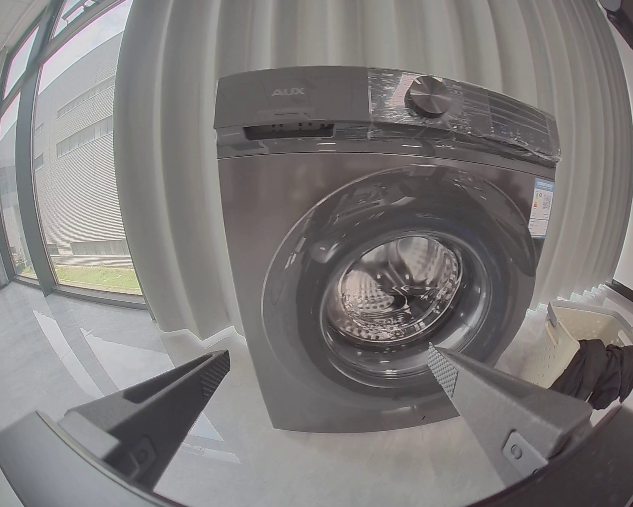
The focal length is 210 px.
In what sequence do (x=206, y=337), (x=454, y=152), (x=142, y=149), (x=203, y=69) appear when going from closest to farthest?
(x=454, y=152) → (x=203, y=69) → (x=142, y=149) → (x=206, y=337)

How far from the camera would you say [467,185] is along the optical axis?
8.97 inches

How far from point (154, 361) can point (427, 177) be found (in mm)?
1131

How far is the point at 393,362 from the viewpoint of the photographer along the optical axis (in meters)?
0.405

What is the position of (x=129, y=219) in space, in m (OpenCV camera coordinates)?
(-0.761, -0.131, 0.687)

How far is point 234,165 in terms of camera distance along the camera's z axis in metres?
0.273

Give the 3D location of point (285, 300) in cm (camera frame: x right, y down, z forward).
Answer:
(-4.6, 6.9, 30.7)

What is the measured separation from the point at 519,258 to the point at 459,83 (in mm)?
286

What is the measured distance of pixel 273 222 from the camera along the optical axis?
0.299 meters

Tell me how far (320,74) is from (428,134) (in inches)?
6.50

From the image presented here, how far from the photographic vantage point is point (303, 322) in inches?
12.78

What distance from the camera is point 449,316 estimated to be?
15.73 inches

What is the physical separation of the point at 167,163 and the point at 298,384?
0.787 m

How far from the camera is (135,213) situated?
69.3 cm

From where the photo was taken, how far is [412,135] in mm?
238

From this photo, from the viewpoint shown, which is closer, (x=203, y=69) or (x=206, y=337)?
(x=203, y=69)
